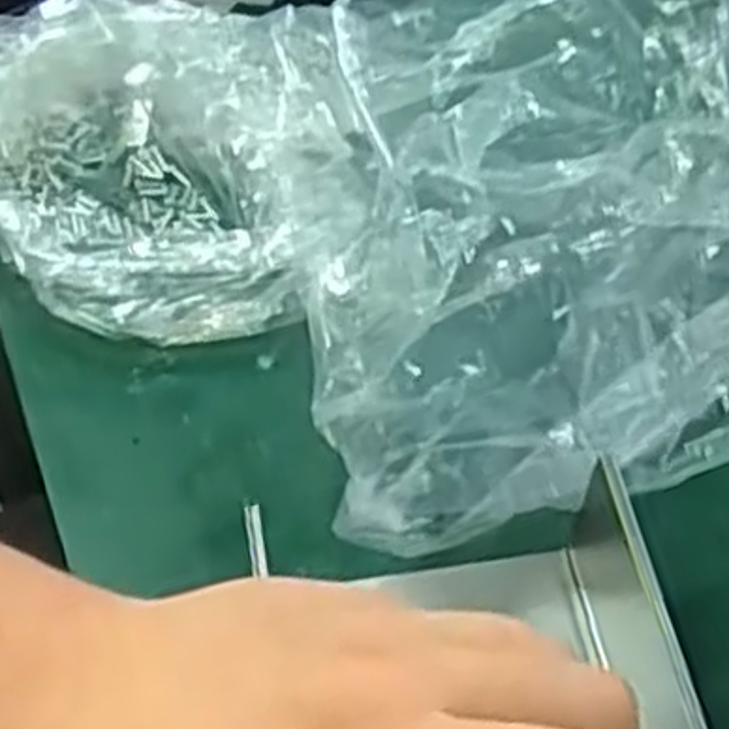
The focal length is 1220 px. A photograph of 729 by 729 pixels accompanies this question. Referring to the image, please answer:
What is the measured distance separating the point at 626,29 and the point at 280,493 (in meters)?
0.24

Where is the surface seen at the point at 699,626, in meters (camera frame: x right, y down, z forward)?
(0.098, 0.077, 0.369)

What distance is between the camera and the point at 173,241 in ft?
1.46

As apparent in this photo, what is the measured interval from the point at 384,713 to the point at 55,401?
22.6 cm

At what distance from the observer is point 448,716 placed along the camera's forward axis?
236 millimetres

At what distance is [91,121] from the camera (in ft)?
1.58

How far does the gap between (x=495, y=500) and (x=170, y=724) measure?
0.15 meters

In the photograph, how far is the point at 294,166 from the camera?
45.1cm

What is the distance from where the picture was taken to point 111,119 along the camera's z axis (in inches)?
19.05

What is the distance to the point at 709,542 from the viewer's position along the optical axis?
38.5 cm

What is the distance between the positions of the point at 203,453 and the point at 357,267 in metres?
0.08

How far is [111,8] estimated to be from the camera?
461 millimetres

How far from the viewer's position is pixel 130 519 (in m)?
0.40

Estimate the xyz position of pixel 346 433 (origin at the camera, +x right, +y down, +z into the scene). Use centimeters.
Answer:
(-0.6, 2.0, 35.1)

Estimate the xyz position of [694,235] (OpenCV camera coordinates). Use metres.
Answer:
(0.110, -0.044, 0.422)

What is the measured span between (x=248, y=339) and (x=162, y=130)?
0.11m

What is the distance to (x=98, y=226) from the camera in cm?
44.9

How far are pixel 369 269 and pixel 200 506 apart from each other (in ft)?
0.32
